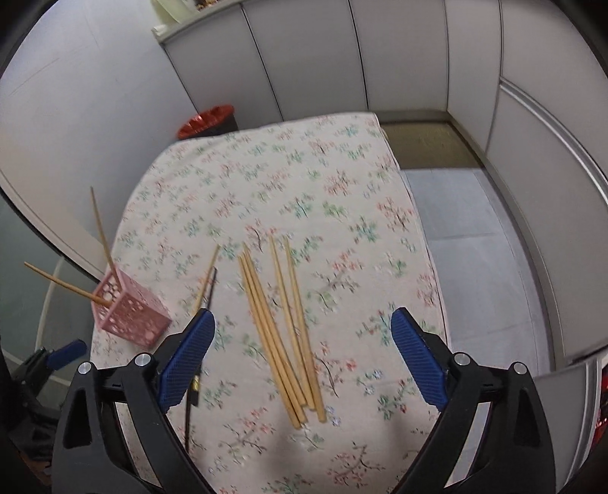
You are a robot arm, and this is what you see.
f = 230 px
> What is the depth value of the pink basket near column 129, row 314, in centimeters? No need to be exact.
Around 23 cm
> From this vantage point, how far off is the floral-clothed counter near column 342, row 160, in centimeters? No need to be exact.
Around 39 cm
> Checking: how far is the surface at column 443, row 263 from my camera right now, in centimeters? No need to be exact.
Around 56 cm
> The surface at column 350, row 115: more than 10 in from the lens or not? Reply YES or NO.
YES
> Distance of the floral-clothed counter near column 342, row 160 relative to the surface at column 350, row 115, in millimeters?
Around 179 mm
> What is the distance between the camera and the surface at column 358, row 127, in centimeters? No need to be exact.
Around 43 cm
